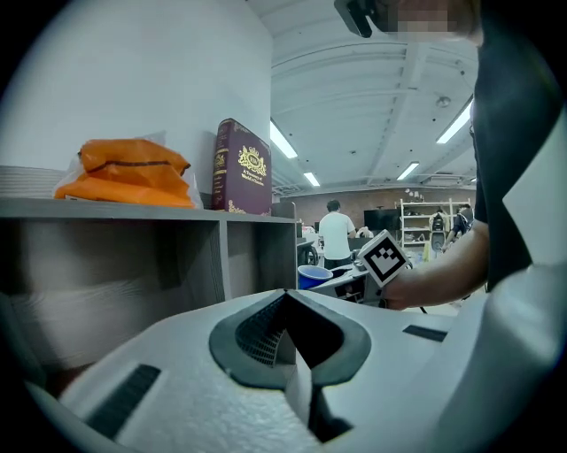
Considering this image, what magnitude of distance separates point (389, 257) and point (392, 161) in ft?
13.910

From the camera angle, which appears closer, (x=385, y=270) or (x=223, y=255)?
(x=223, y=255)

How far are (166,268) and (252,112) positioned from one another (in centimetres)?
54.8

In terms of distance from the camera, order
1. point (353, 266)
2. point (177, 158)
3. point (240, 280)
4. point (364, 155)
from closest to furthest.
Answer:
point (177, 158)
point (353, 266)
point (240, 280)
point (364, 155)

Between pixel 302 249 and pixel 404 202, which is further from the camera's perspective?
pixel 404 202

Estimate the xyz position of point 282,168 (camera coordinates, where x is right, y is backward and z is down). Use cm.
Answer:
(-5.0, -354.0, -158.1)

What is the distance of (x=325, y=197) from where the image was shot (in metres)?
4.359

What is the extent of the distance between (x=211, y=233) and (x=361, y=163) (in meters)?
4.157

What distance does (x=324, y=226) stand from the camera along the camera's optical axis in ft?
6.678

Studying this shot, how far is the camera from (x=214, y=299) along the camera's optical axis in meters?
0.156

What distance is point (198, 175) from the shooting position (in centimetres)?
24.2

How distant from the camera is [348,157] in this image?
2.943 meters

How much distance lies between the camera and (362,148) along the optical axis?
2.495 metres

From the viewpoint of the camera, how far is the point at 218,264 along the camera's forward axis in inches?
5.88

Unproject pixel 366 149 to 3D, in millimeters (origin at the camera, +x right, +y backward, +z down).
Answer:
(1869, -2515, -1739)

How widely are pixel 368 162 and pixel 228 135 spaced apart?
13.428 feet

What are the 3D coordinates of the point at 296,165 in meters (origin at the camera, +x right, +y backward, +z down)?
(0.319, -3.272, -1.565)

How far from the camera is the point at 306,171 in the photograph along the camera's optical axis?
3.719 metres

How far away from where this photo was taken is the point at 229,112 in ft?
1.011

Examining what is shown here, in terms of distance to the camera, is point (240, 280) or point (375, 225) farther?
point (375, 225)

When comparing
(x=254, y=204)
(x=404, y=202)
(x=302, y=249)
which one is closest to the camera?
(x=254, y=204)

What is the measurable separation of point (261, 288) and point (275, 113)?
221.7cm

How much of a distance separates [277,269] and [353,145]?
3157 mm
